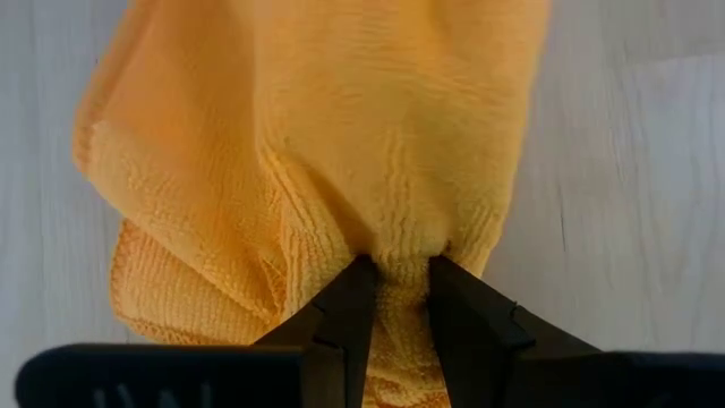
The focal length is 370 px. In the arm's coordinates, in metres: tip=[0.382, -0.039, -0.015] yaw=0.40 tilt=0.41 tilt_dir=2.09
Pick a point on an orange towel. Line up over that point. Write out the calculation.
Orange towel: pixel (300, 125)
Spot straight below the gripper: (399, 271)
Gap right in the picture ≈ -0.026 m
Gap up in the picture ≈ 0.039 m
Picture right, in the arm's axes = (cos(yaw), sin(yaw)) = (cos(0.40), sin(0.40)) = (0.921, 0.389)
Picture up, in the arm's axes = (-sin(yaw), cos(yaw)) = (-0.389, 0.921)
Move = gap right × picture right + gap up × picture up = -0.026 × (0.921, 0.389) + 0.039 × (-0.389, 0.921) = (-0.039, 0.026) m
New position = tip + move = (0.382, -0.039) + (-0.039, 0.026) = (0.343, -0.013) m
Length of the move = √((-0.039)² + 0.026²) = 0.047 m
Lined up before the move (within 0.02 m)? 0.047 ≥ 0.02, so no
